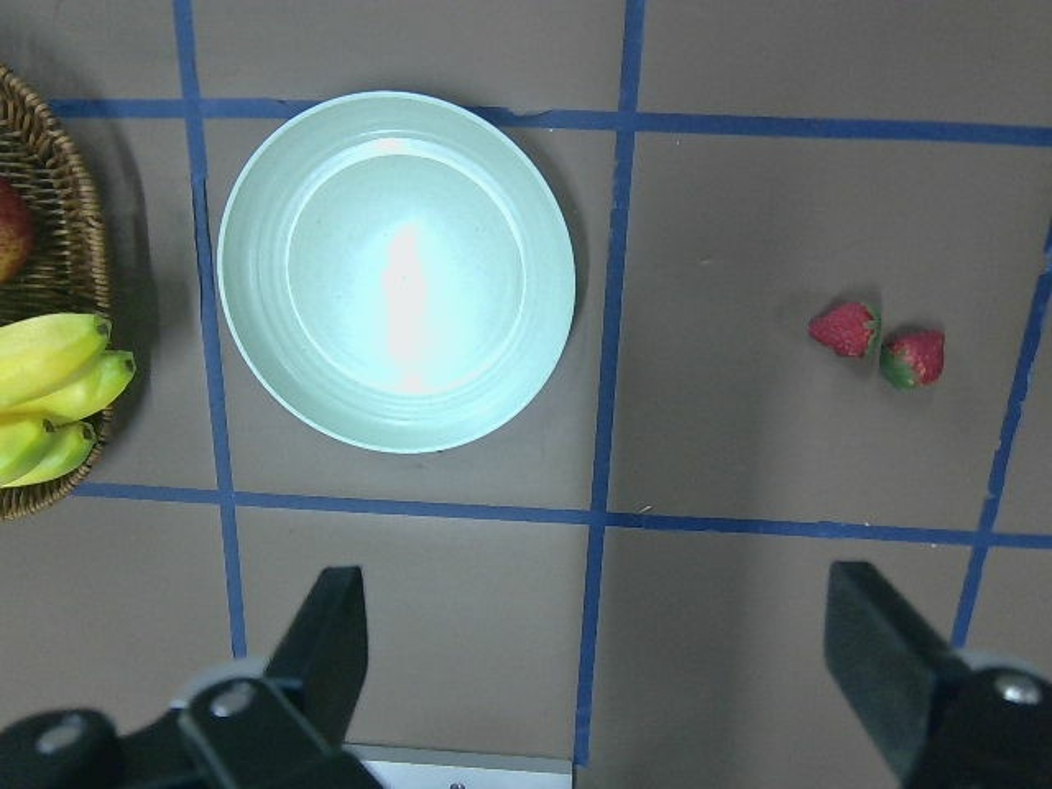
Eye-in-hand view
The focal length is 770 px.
In a left-to-right scan of the image, is the strawberry located at (848, 329) met after or before the midpoint?
[A] before
[B] after
B

Sliding the strawberry located at (848, 329) straight sideways out of the frame, which way is the longer trip, right or left?
[A] right
[B] left
B

If a slot were cut just big enough for the strawberry located at (848, 329) to pass through lying flat, could the plate located at (396, 253) also pass through it?
[A] no
[B] yes
A

Should the robot plan a wider path for the plate located at (396, 253) than for the strawberry located at (848, 329)?
[A] yes
[B] no
A

